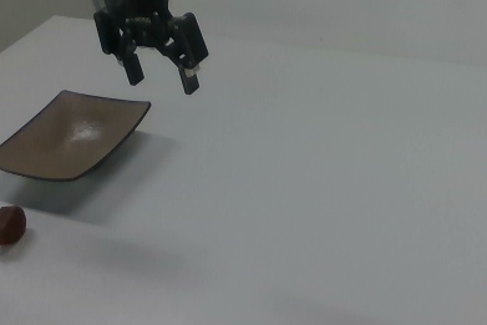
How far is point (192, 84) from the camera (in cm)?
92.3
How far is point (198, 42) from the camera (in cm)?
90.0
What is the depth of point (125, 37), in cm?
92.4
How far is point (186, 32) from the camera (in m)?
0.879
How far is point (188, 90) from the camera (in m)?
0.928
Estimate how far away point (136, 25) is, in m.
0.911
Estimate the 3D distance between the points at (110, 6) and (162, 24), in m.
0.063
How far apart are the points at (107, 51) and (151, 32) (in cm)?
9.5
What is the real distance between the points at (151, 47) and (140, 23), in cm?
3.4
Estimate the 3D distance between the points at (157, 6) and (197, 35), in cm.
5.7
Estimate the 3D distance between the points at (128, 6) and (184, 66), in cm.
9.8
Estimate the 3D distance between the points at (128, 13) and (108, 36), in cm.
9.4
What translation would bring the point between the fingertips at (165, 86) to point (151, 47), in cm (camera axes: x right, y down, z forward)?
-0.9, -4.7, -4.3
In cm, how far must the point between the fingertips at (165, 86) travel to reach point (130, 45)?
6.8
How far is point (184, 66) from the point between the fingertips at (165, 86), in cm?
7.0
